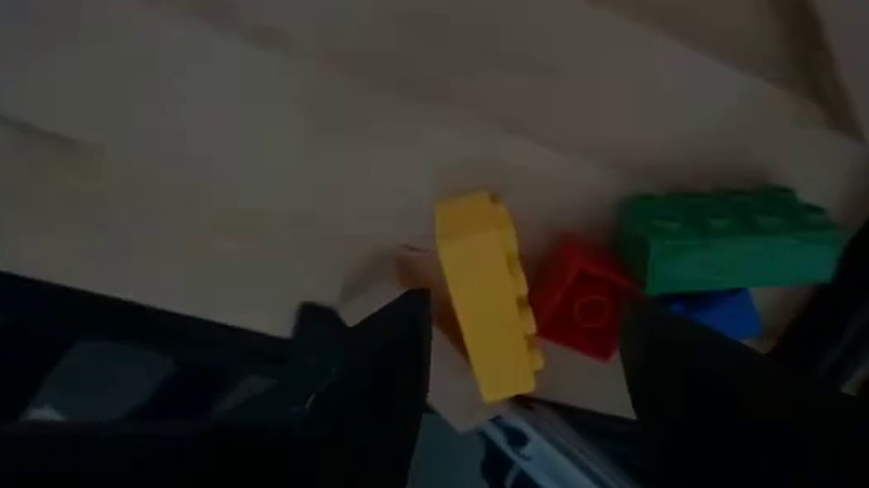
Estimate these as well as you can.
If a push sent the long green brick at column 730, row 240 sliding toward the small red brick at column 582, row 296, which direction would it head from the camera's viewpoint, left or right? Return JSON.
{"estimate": "left"}
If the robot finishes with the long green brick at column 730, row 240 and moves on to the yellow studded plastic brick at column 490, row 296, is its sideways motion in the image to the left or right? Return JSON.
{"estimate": "left"}
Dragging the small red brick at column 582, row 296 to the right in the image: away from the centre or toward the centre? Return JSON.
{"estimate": "away from the centre"}
